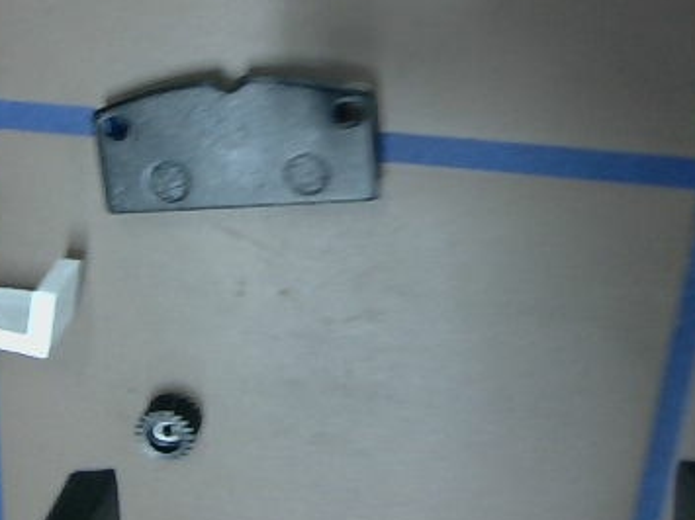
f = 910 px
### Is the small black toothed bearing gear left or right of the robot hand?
Confirmed: left.

